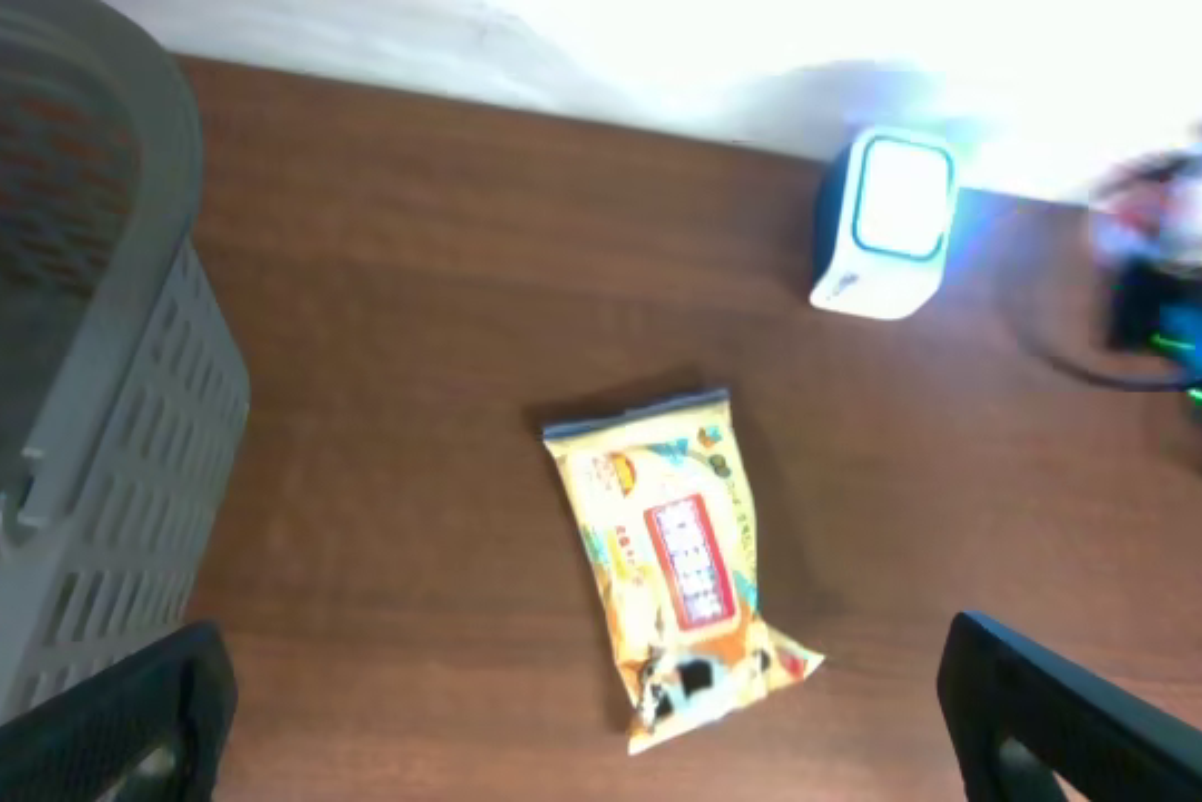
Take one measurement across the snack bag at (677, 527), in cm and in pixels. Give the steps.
Real size ~ 20.5 cm
Endpoints: (645, 410), (727, 711)
Apparent size = sqrt((727 - 645)**2 + (711 - 410)**2) = 312 px
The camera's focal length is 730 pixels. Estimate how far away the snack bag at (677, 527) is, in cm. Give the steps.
Distance = focal length * real size / apparent size = 730 * 20.5 / 312 = 48.0 cm
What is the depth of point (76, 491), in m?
0.21
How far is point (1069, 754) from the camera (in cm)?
7.1
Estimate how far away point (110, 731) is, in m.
0.07
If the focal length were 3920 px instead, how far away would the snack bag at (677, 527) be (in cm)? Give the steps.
Distance = focal length * real size / apparent size = 3920 * 20.5 / 312 = 257.6 cm
